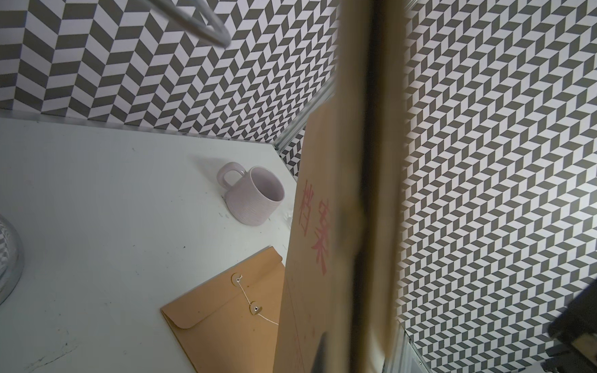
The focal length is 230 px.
### Relative to the spot at pixel 186,282, how far back does the spot at pixel 517,73 sit in cm? Format: JSON
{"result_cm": 15.4}

### Relative to the spot at pixel 116,333, how far back does the spot at pixel 140,40 sit in cm? Format: JSON
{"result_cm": 10.4}

### Relative to the spot at pixel 120,352, how far back does the spot at pixel 541,124 sit in cm? Format: JSON
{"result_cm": 22.9}

### In this picture, how far from the camera is the spot at pixel 97,250 in cm? Format: JSON
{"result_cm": 31.7}

### Straight-line distance, the spot at pixel 140,40 to the spot at pixel 541,124 in cm? Format: JSON
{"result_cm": 82.2}

### Give an estimate of the distance between the spot at pixel 186,282 and the spot at pixel 517,73. Answer in cm. Format: JSON
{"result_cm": 81.7}

